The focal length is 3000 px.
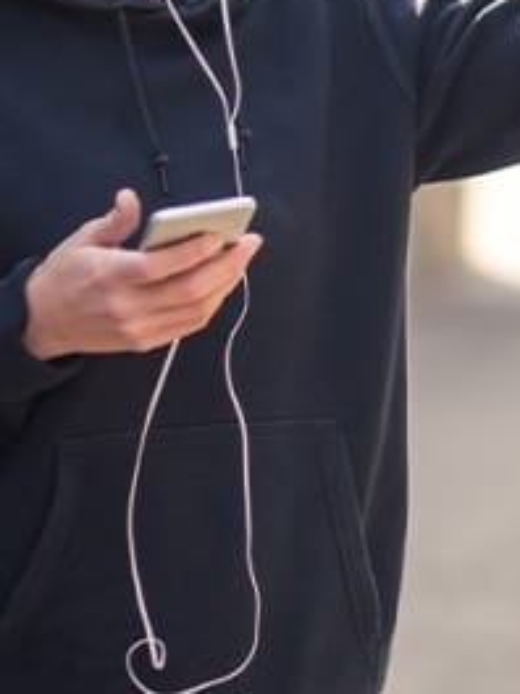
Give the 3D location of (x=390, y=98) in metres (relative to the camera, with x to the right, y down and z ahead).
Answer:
(0.12, -0.23, 2.78)

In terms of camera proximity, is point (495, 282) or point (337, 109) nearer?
point (337, 109)

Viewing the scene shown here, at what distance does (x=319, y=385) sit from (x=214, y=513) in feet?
0.54

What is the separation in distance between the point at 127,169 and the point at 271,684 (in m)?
0.46

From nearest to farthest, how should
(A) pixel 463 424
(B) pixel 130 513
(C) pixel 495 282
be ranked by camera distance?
(B) pixel 130 513 < (A) pixel 463 424 < (C) pixel 495 282

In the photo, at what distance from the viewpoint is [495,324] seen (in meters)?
16.8

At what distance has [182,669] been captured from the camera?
8.50 ft

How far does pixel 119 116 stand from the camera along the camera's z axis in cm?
265

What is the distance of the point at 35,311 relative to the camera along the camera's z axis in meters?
2.41

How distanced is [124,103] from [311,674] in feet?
1.73

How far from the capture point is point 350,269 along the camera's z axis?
273cm

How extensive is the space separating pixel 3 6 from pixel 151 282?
0.47 m

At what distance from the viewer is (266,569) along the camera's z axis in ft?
8.62

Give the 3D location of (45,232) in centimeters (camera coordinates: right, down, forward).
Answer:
(-18, -10, 257)

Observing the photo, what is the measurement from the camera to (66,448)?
257cm

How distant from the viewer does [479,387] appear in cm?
1409

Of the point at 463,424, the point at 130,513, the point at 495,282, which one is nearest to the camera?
the point at 130,513

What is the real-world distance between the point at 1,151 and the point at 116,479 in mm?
299

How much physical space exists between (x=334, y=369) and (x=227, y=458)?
157mm

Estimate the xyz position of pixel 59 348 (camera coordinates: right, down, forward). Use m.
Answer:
(-0.16, 0.00, 2.41)

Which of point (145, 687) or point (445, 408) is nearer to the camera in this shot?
point (145, 687)

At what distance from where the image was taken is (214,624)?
260 cm

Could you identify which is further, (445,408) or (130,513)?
(445,408)
